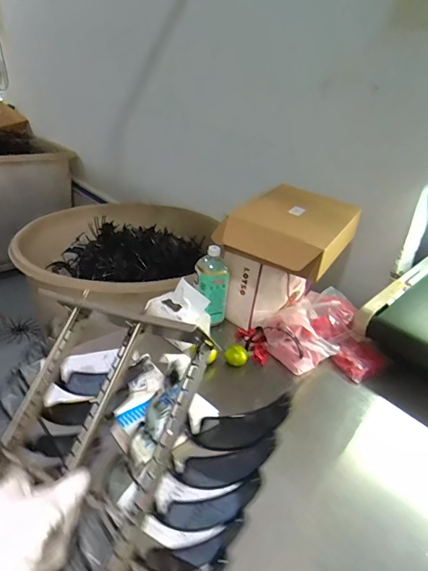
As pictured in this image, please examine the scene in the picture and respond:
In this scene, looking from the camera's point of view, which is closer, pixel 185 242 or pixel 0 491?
pixel 0 491

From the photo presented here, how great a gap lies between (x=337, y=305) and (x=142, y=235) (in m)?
0.830

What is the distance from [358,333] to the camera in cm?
108.7

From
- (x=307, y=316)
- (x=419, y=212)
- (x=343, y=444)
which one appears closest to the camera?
(x=343, y=444)

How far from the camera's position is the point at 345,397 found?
0.929 m

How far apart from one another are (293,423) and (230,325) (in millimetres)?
330

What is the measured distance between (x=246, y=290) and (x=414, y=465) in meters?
0.567

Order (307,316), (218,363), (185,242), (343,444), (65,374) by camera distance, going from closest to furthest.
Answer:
(65,374) → (343,444) → (218,363) → (307,316) → (185,242)

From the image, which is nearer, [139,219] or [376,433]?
[376,433]

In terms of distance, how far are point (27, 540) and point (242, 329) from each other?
0.864 m

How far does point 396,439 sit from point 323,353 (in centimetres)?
25.6

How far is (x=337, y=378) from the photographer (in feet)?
3.179

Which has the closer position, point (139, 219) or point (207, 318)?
point (207, 318)

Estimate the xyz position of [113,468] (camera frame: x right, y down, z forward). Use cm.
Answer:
(-10.3, 18.7, 41.4)

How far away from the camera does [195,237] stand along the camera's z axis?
76.48 inches

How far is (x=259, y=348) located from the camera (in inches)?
41.20

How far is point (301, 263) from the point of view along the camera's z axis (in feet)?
2.885

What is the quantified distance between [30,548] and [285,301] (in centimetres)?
89.9

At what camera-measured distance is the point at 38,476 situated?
13.17 inches

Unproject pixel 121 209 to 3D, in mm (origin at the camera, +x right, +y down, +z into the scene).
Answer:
(-451, -367, 1971)

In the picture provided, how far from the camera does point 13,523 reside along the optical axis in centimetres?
27.1

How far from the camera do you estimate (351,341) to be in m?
1.059

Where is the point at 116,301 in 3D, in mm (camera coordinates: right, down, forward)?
(-312, 52, 1291)
